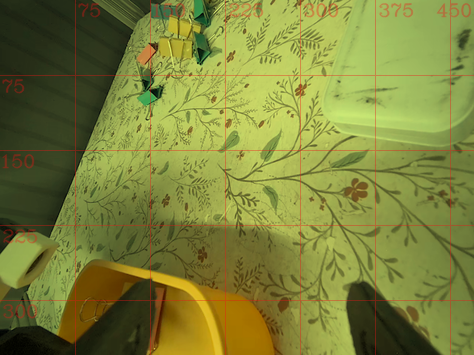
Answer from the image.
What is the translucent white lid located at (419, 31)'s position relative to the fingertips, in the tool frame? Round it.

4 inches to the right; 3 inches up; 4 inches forward

